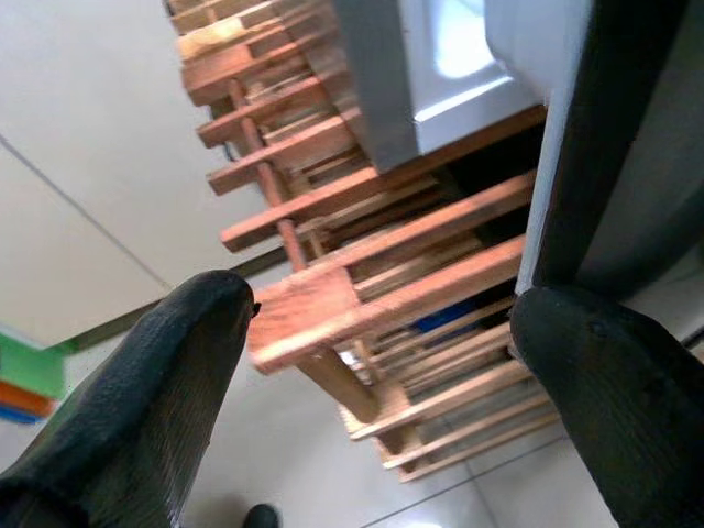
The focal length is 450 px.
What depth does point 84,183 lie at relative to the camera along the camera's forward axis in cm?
65.0

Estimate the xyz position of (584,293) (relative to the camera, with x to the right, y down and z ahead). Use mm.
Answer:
(45, 6, 84)

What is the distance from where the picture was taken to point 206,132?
294 mm

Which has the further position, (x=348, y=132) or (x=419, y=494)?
(x=419, y=494)

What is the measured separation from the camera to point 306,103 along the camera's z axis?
29.9cm

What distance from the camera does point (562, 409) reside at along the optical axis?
8.7 cm

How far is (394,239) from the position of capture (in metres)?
0.200

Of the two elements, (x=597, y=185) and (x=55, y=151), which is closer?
(x=597, y=185)

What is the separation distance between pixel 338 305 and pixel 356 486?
24.11 inches

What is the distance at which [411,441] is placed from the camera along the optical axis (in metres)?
0.488

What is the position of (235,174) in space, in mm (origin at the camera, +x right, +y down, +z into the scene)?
(-70, -53, 270)

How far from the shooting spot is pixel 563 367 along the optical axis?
8.5 cm

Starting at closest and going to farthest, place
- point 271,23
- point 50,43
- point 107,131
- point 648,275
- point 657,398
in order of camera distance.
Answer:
point 657,398, point 648,275, point 271,23, point 50,43, point 107,131

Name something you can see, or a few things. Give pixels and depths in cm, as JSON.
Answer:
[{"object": "wooden rack", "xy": [330, 307], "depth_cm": 18.9}]

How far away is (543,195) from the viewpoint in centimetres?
8.3

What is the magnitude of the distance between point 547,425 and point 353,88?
0.658m

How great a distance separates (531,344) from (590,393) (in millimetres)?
19

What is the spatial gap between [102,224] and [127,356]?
75.7 cm
